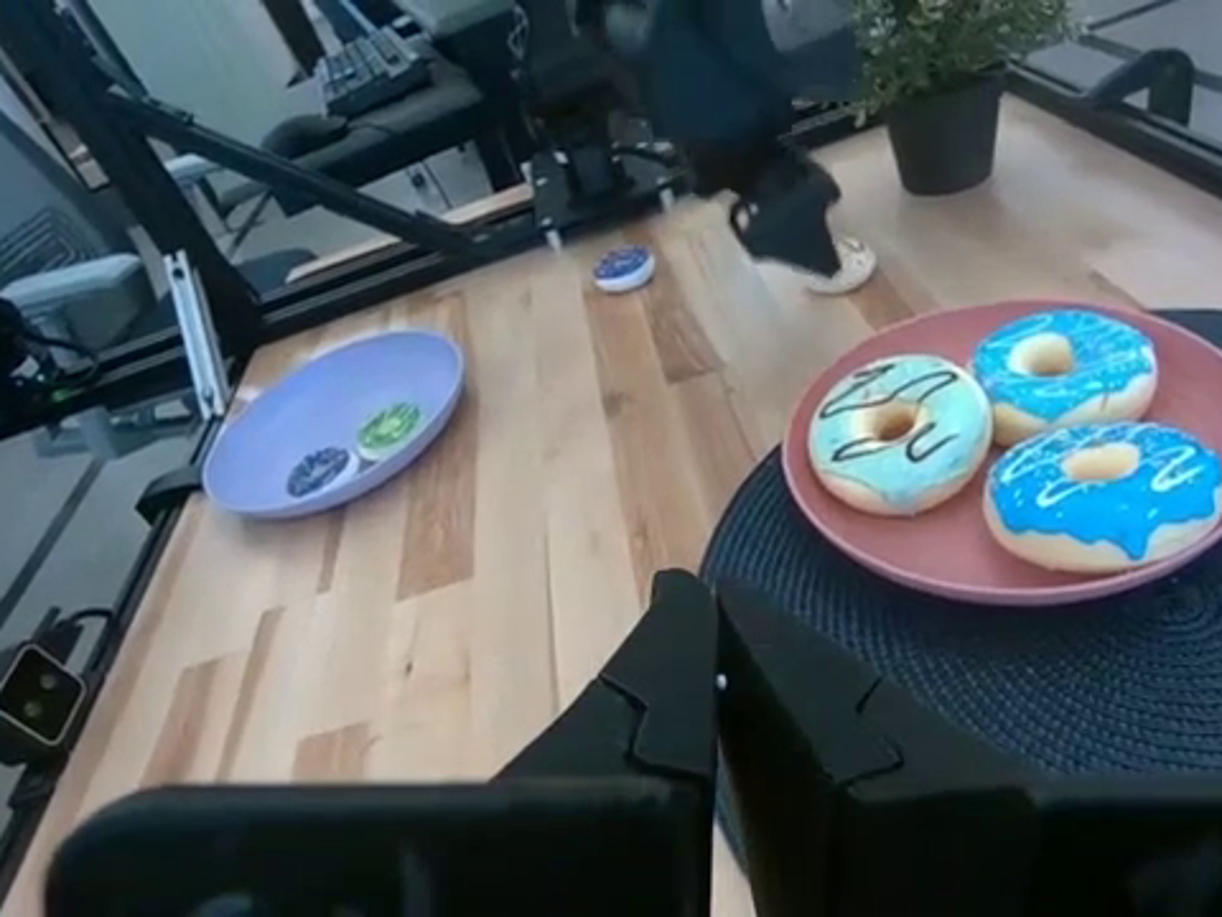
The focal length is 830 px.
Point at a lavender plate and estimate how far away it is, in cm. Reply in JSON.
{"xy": [281, 475], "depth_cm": 56.9}
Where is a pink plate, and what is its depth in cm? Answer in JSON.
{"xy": [930, 551], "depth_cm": 34.6}
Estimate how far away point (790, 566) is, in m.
0.37
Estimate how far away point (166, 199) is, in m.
0.69
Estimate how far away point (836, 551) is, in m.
0.37
